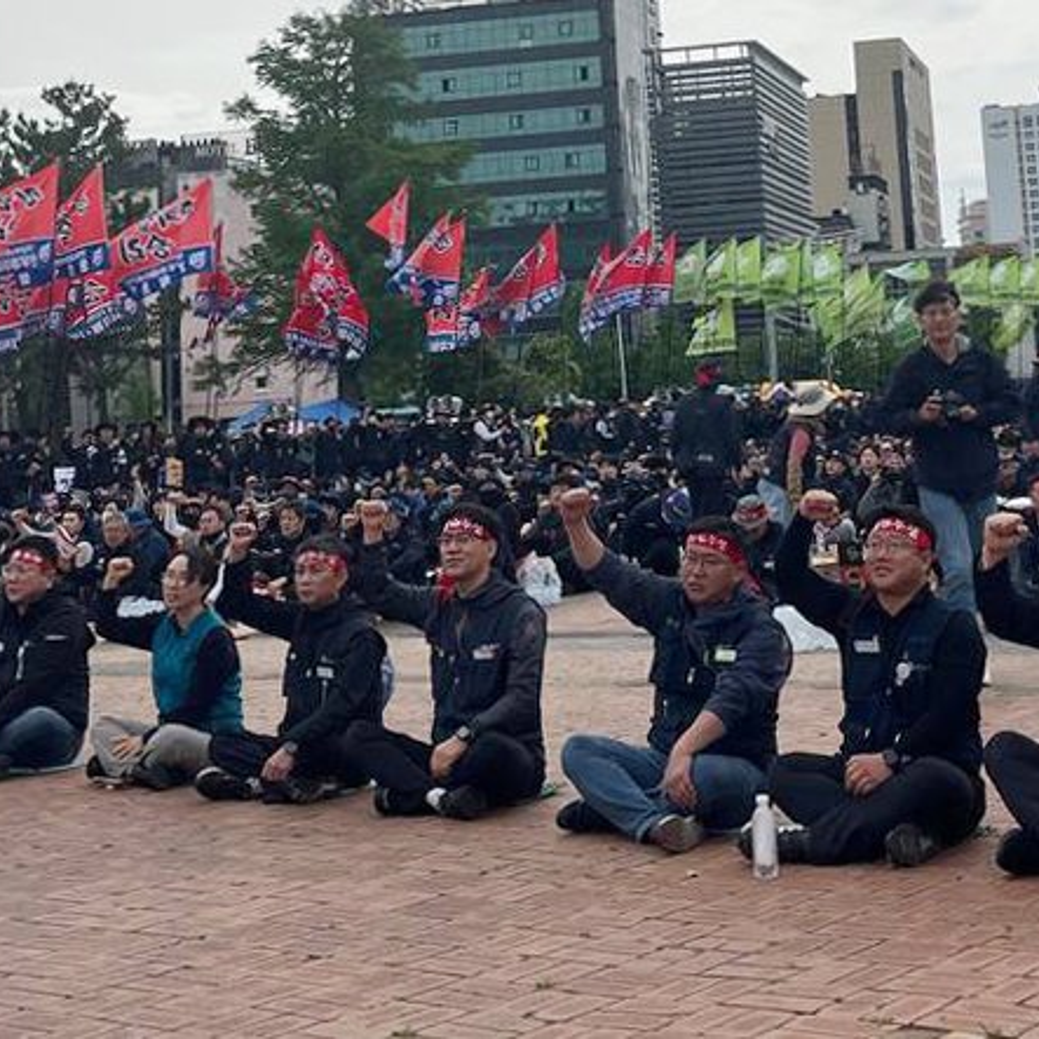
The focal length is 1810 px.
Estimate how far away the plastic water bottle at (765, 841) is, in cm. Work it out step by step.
Edge pixels: (762, 794), (764, 878)
Real size: about 29.7 cm
Size in pixels = sqrt((764 - 762)^2 + (878 - 794)^2) = 84 px
Depth = focal length * real size / size in pixels = 1810 * 29.7 / 84 = 640.0 cm
